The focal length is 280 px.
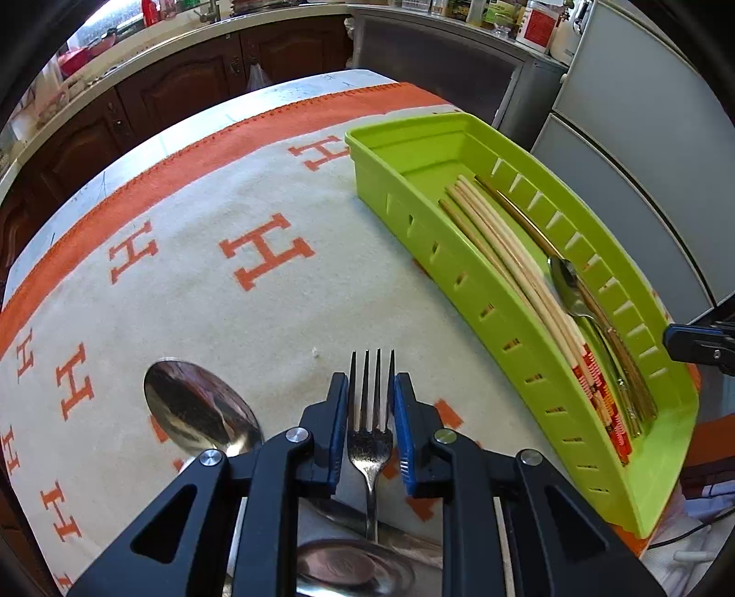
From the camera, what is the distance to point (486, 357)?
0.14 m

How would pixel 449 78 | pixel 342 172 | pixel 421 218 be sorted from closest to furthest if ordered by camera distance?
pixel 421 218 < pixel 342 172 < pixel 449 78

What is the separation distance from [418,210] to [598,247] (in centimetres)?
13.5

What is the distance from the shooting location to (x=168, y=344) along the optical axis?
0.434ft

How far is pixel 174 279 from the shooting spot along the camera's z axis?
15.0cm

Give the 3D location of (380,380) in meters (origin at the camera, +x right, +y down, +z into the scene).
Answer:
(0.007, 0.033, 0.134)

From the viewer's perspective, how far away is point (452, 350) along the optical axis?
0.14 m

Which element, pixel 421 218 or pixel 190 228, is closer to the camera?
pixel 421 218

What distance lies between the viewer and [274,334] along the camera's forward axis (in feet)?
0.46

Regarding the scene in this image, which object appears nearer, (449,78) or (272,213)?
(272,213)

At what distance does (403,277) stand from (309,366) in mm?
72

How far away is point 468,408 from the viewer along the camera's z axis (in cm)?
13.0

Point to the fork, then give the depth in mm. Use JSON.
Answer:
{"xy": [371, 441], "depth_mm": 117}

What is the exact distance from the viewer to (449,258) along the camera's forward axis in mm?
132

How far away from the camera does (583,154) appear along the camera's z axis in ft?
1.27

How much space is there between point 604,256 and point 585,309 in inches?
1.67

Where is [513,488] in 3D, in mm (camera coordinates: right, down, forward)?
(42, 51, 61)

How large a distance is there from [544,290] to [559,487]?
0.13m
